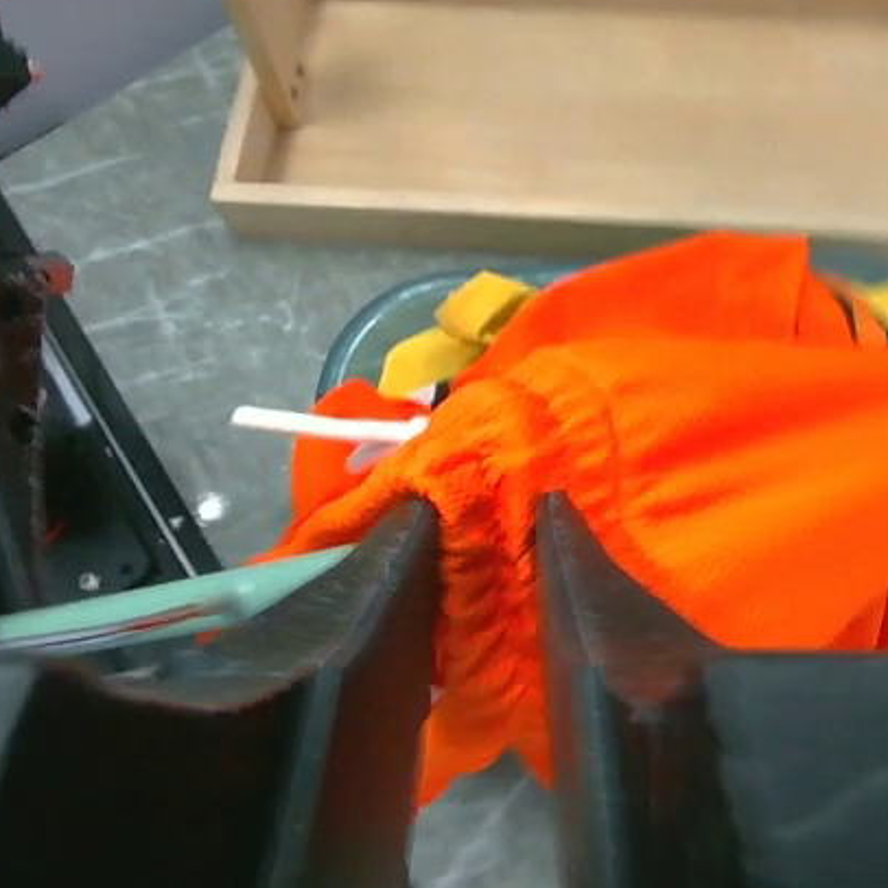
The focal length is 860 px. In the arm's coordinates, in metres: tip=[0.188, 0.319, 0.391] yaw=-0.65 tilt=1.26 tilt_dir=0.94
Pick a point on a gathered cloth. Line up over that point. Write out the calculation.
Gathered cloth: at (488, 539)
Going straight down, the gripper lands at: (487, 506)
Gap right in the image ≈ 0.001 m
Gap up in the image ≈ -0.006 m
Image right, in the arm's axes = (cos(yaw), sin(yaw)) = (cos(-0.65), sin(-0.65)) = (0.796, -0.605)
Image up, in the arm's axes = (-sin(yaw), cos(yaw)) = (0.605, 0.796)
Move = gap right × image right + gap up × image up = 0.001 × (0.796, -0.605) + (-0.006) × (0.605, 0.796) = (-0.003, -0.005) m
New position = tip + move = (0.188, 0.319) + (-0.003, -0.005) = (0.185, 0.314) m
Length of the move = √((-0.003)² + (-0.005)²) = 0.006 m
Lined up already (within 0.02 m)? 0.006 < 0.02, so yes
